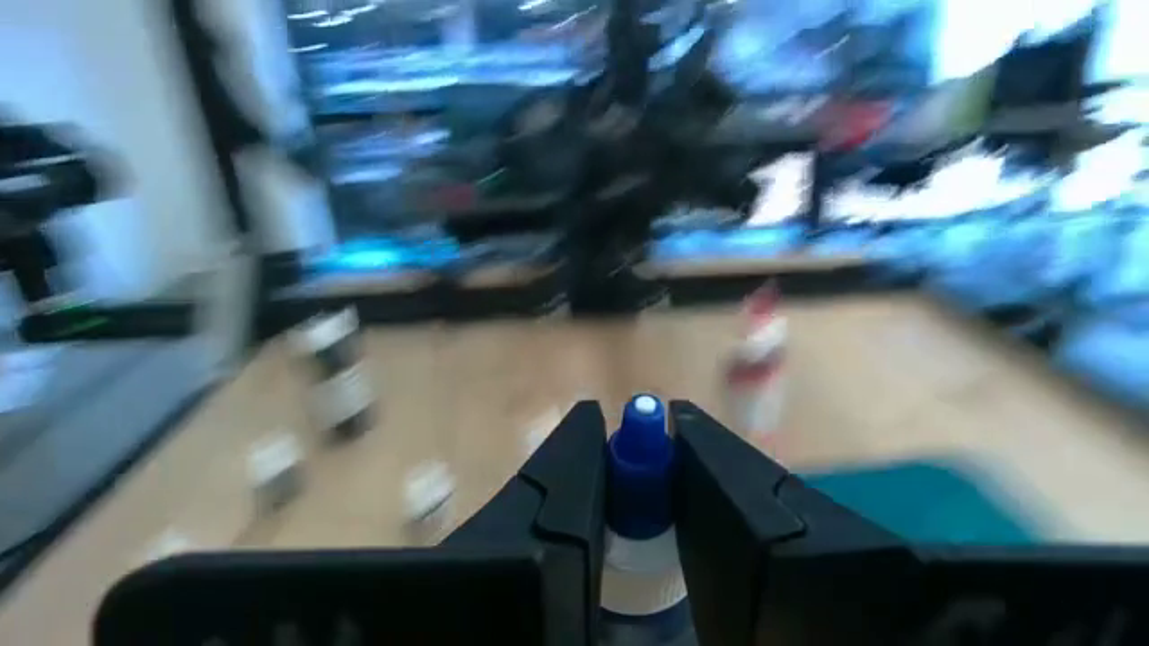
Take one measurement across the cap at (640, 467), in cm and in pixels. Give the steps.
Actual span: about 2.2 cm
Opposite edges: (640, 395), (640, 539)
Span in the image = 539 - 395 = 144 px
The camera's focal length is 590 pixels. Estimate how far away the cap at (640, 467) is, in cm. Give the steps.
Distance = focal length * actual span / span in the image = 590 * 2.2 / 144 = 9.0 cm
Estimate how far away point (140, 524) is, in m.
0.372
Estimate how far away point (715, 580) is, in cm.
7.5
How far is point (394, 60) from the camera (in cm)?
284.9
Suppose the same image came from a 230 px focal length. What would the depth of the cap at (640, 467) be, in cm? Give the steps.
Distance = focal length * actual span / span in the image = 230 * 2.2 / 144 = 3.5 cm
